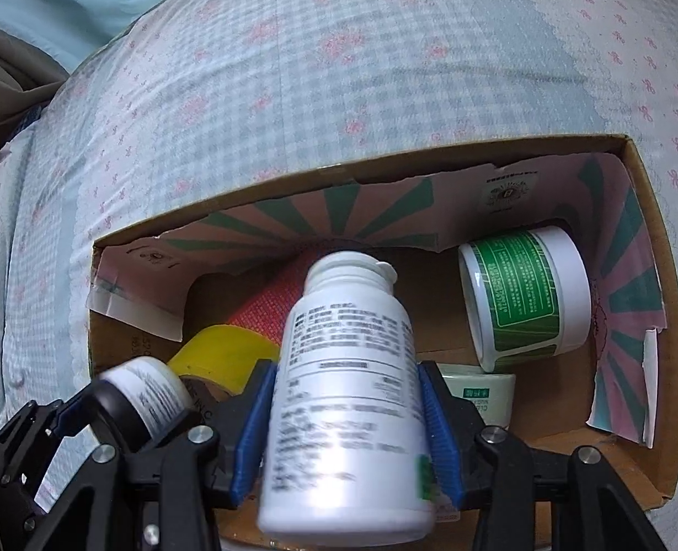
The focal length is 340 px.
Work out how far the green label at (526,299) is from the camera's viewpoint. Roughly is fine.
13 cm
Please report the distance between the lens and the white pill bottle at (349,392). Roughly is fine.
9 cm
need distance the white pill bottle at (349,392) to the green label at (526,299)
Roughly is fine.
9 cm
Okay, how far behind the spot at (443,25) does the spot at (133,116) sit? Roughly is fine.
12 cm
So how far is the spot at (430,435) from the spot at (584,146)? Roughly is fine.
13 cm
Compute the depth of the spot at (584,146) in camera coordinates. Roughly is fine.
11 cm
